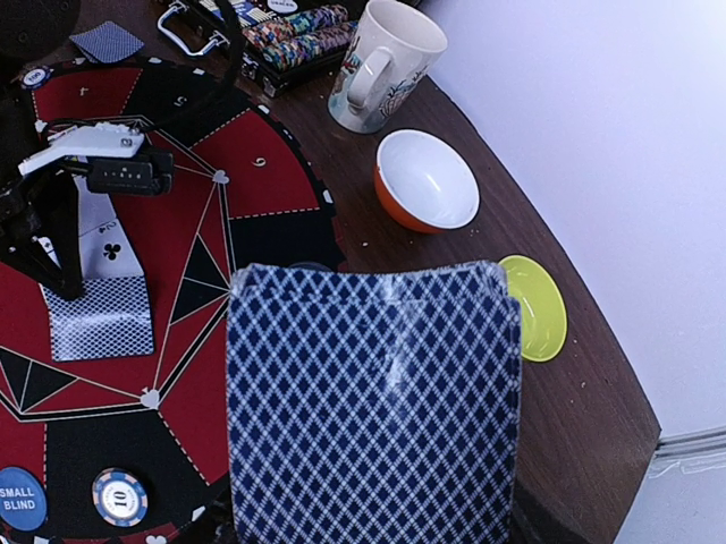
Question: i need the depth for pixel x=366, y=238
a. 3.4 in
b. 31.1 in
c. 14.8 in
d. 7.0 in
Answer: c. 14.8 in

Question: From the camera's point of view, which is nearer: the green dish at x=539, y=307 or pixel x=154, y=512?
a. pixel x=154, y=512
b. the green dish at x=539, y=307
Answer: a. pixel x=154, y=512

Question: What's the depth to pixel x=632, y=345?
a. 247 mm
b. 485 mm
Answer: b. 485 mm

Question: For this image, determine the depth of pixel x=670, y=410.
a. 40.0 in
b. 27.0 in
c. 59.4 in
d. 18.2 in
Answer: d. 18.2 in

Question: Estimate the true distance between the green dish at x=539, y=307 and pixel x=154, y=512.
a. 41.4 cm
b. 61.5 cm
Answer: a. 41.4 cm

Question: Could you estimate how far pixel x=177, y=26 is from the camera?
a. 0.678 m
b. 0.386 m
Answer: b. 0.386 m

